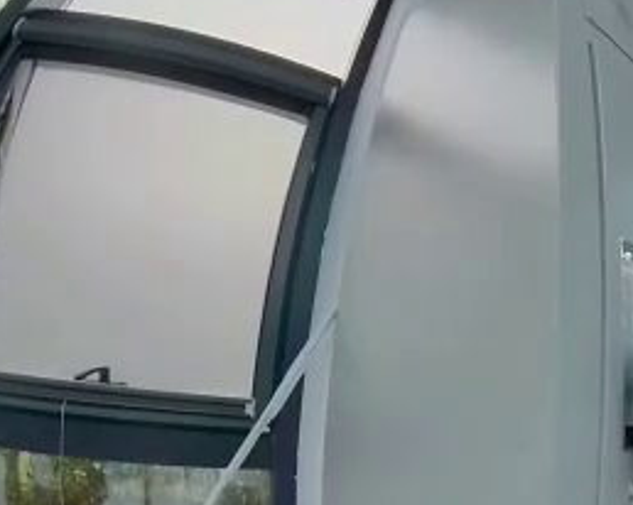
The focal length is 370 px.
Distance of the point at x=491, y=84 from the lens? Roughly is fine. about 9 inches
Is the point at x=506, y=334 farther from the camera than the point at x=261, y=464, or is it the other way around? the point at x=261, y=464
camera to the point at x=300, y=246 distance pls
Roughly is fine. about 34 inches
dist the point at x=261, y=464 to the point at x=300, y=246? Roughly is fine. about 18 inches
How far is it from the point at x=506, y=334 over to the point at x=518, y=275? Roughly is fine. about 1 inch
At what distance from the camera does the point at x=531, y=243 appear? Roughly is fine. about 6 inches
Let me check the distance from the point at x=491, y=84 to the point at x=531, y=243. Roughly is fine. about 6 inches
